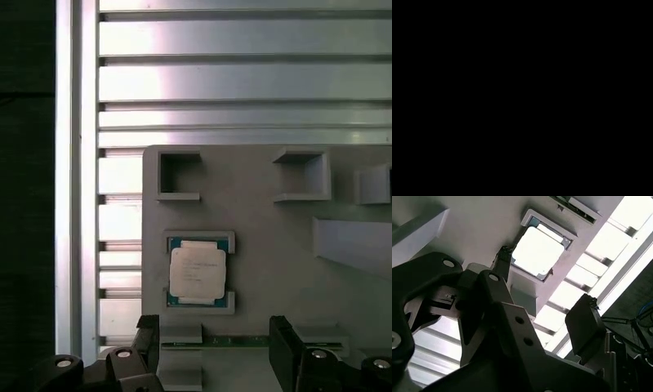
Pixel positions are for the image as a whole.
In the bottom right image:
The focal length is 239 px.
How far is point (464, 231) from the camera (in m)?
0.25
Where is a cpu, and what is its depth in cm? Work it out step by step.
Pixel: (539, 252)
Opposite edges: (518, 242), (554, 264)
Size in pixels = sqrt((554 - 518)^2 + (264 - 242)^2) = 42 px
Real size: about 4.3 cm
Depth = focal length * real size / size in pixels = 239 * 4.3 / 42 = 24.5 cm
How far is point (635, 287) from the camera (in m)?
1.25
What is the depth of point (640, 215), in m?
0.24
